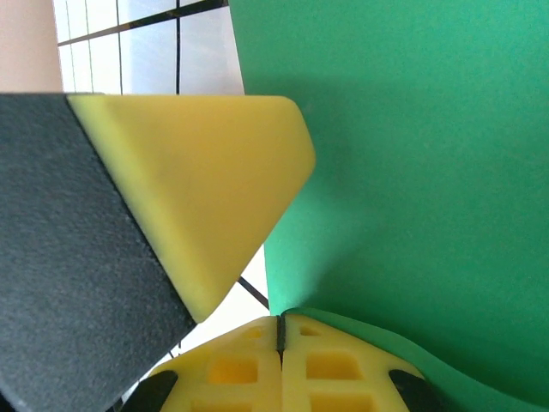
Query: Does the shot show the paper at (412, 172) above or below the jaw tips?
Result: The paper at (412, 172) appears above the jaw tips in the shot.
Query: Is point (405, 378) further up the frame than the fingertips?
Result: No.
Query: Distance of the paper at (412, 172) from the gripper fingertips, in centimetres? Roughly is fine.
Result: Something like 5 centimetres.
